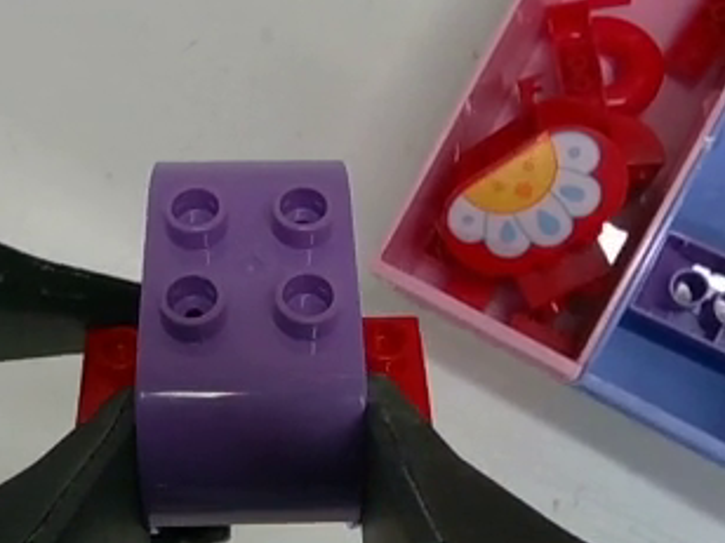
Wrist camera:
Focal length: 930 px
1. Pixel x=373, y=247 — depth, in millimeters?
Approx. 375 mm
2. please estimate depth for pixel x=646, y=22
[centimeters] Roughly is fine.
Approx. 37 cm
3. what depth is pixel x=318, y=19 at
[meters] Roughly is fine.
Approx. 0.39 m
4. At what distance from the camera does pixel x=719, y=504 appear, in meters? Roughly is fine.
Approx. 0.34 m
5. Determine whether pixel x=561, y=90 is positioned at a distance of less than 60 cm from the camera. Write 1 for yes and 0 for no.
1
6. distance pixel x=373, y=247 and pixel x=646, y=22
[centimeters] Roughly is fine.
Approx. 14 cm
